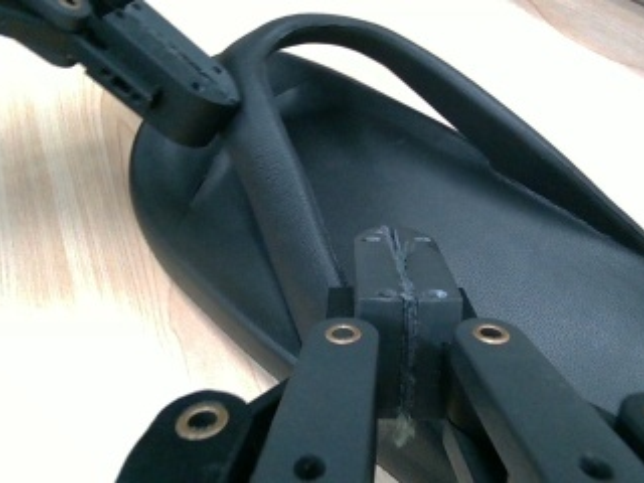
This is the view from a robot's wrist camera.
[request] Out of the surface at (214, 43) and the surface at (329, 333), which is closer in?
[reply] The surface at (329, 333)
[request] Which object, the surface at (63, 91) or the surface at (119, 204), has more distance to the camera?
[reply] The surface at (63, 91)
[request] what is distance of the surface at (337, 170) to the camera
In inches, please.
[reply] 7.2 inches
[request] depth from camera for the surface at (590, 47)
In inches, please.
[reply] 7.6 inches
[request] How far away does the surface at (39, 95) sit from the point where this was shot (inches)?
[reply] 11.5 inches
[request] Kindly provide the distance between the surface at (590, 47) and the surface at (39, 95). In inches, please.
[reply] 12.7 inches
